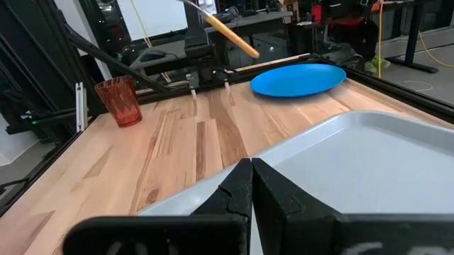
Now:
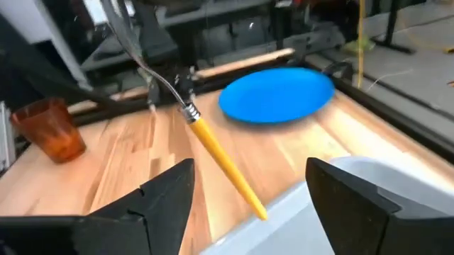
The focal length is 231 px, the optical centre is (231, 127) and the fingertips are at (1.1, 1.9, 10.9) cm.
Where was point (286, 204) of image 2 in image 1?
[304, 137]
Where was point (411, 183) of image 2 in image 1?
[403, 122]
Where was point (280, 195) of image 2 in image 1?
[298, 133]
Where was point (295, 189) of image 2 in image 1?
[312, 129]
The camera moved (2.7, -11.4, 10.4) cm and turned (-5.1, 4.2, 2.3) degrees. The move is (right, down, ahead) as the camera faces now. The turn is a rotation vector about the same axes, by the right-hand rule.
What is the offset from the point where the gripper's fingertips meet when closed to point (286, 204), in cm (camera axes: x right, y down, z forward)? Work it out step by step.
Match in image 1: (304, 137)
Lens distortion: small
Without the rotation = (304, 137) rotated by (5.1, -4.2, -2.3) degrees = (286, 114)
Shift in y = 114 - 204 = -90 px
Pixels from centre = 114 - 127 = -13 px
Depth = (focal length · move down - pixels from centre · move ahead) / shift = (231 · (-11.4) - (-13) · 10.4) / (-90) = (-2633.4 - (-135.2)) / (-90) = -2498.2 / (-90) = 27.8 cm
Right of the camera = (x - centre x) · depth / focal length = (286 - 231) · 27.8 / 231 = 6.6 cm
Down from the camera = (y - centre y) · depth / focal length = (204 - 127) · 27.8 / 231 = 9.3 cm
From the fingertips = (right, down, depth) - fingertips = (6.6, 9.3, 27.8) - (1.1, 1.9, 10.9) = (5.5, 7.4, 16.9) cm
If I closed now, would that point be between the fingertips? no
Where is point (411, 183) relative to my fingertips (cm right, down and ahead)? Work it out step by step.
Match in image 1: (403, 122)
Lens distortion: small
Without the rotation = (403, 122) rotated by (5.1, -4.2, -2.3) degrees = (378, 96)
Shift in y = 96 - 183 = -87 px
Pixels from centre = 96 - 127 = -31 px
Depth = (focal length · move down - pixels from centre · move ahead) / shift = (231 · (-11.4) - (-31) · 10.4) / (-87) = (-2633.4 - (-322.4)) / (-87) = -2311 / (-87) = 26.6 cm
Right of the camera ≈ 21.0 cm
Down from the camera ≈ 6.5 cm
From the fingertips = (right, down, depth) - fingertips = (21.0, 6.5, 26.6) - (1.1, 1.9, 10.9) = (19.9, 4.6, 15.7) cm
If I closed now, would that point be between the fingertips? no
